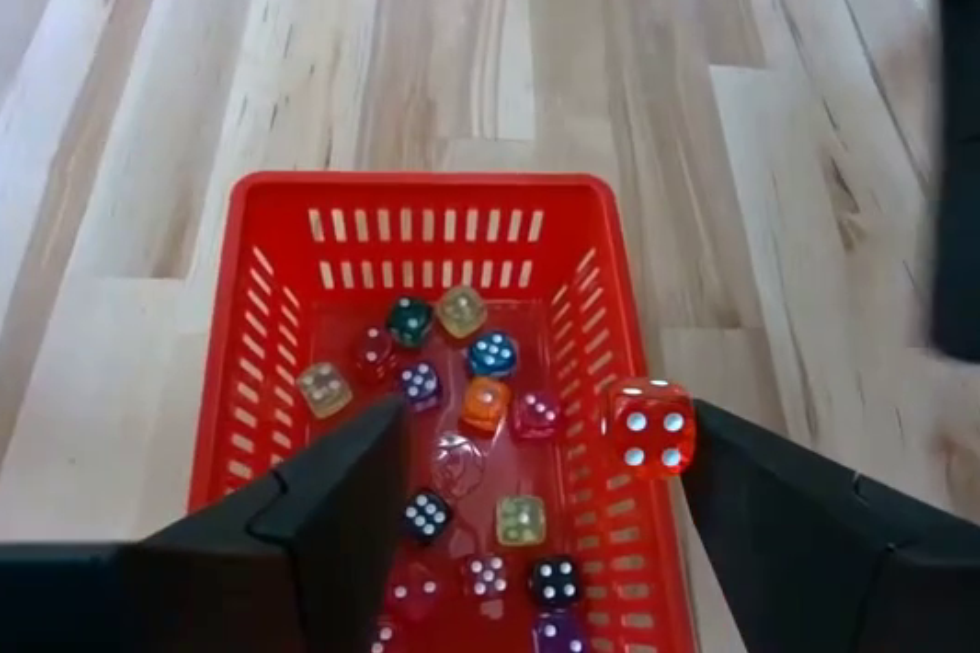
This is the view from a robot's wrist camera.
would the gripper's fingertips end up beyond the red basket at pixel 433,271 after going 2 inches forward?

no

In the frame, which way do you look from the red basket at pixel 433,271 to find the dice at pixel 651,427: down or up?

down

Which way should someone move the dice at pixel 651,427 so it appears centred left-to-right in the photo, with the camera unchanged?

left

In the frame, is the red basket at pixel 433,271 to the right or to the left of the dice at pixel 651,427?

left

Taking the dice at pixel 651,427 as the reference, is the red basket at pixel 433,271 farther or closer from the camera's point of view?

farther

